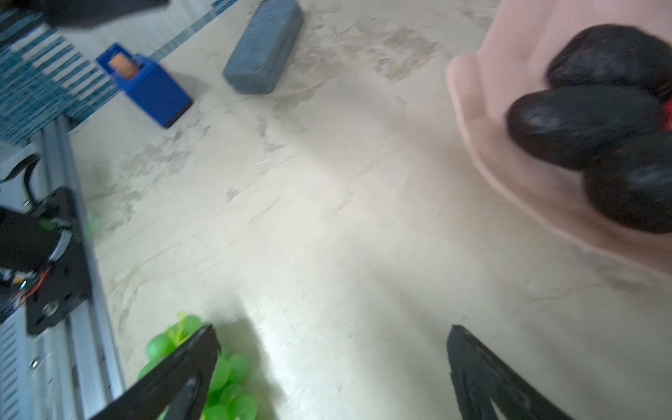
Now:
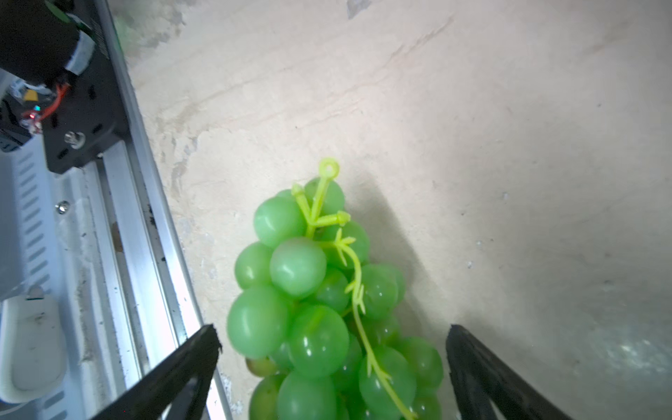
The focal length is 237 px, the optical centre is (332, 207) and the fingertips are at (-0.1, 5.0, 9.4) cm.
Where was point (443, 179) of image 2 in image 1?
[276, 291]
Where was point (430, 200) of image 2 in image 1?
[269, 306]
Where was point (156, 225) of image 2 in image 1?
[106, 360]
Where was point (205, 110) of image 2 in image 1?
[143, 269]
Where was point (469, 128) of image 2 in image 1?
[292, 258]
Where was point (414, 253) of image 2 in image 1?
[261, 342]
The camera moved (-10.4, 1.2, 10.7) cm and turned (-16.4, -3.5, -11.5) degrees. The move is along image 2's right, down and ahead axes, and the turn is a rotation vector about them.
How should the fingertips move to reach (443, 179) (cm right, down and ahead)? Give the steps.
In image 1: (276, 291)
Lens distortion: small
Corrected for the turn = (276, 291) rotated by (16.4, 3.5, 11.5) degrees = (285, 209)
Parallax in x = 285 - 443 = -158 px
Pixels from centre = 285 - 332 = -47 px
Depth = (focal length * move right - pixels from centre * move ahead) / parallax = (237 * (-10.4) - (-47) * 10.7) / (-158) = (-2464.8 - (-502.9)) / (-158) = -1961.9 / (-158) = 12.4 cm
Right of the camera: about 5.8 cm
Down from the camera: about -1.3 cm
From the fingertips = (right, down, depth) - fingertips = (5.8, -1.3, 12.4) - (-0.1, 5.0, 9.4) = (5.9, -6.3, 3.0) cm
Between the fingers? no
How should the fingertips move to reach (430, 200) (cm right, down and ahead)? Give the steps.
In image 1: (269, 306)
Lens distortion: small
Corrected for the turn = (269, 306) rotated by (16.4, 3.5, 11.5) degrees = (277, 221)
Parallax in x = 277 - 430 = -153 px
Pixels from centre = 277 - 332 = -55 px
Depth = (focal length * move right - pixels from centre * move ahead) / parallax = (237 * (-10.4) - (-55) * 10.7) / (-153) = (-2464.8 - (-588.5)) / (-153) = -1876.3 / (-153) = 12.3 cm
Right of the camera = (x - centre x) * depth / focal length = (430 - 332) * 12.3 / 237 = 5.1 cm
Down from the camera = (y - centre y) * depth / focal length = (200 - 207) * 12.3 / 237 = -0.4 cm
From the fingertips = (right, down, depth) - fingertips = (5.1, -0.4, 12.3) - (-0.1, 5.0, 9.4) = (5.2, -5.4, 2.9) cm
Between the fingers? no
